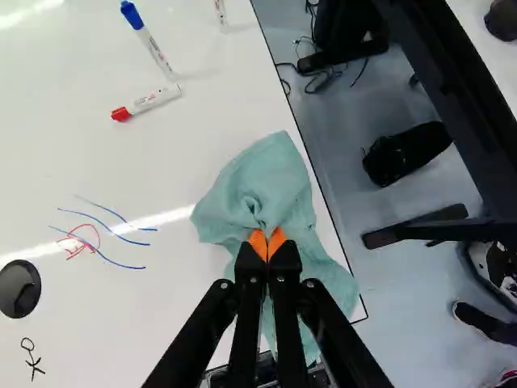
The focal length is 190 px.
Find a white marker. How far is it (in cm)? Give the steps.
Pixel: (167, 93)
Endpoints: (112, 117), (180, 88)
Size in pixels = √((180 − 112)² + (117 − 88)²) = 74 px
Real size ≈ 12.1 cm
Depth = focal length × real size / size in pixels = 190 × 12.1 / 74 = 31.1 cm
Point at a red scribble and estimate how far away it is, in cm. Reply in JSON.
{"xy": [83, 244], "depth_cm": 29.9}
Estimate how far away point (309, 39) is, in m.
1.289
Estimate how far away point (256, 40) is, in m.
0.351
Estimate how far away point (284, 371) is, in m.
0.080
